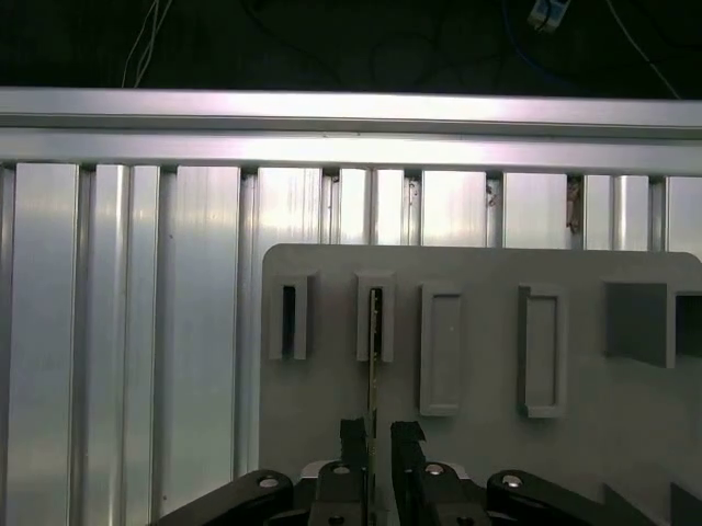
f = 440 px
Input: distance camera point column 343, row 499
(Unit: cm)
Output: I'd estimate 9.6 centimetres.
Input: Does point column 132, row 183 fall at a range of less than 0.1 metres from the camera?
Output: no
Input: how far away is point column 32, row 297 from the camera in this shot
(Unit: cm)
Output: About 21.1 centimetres.
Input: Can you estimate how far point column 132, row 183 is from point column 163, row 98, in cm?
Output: Just about 4.5 centimetres.
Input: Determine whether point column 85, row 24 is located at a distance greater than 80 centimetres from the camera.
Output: yes
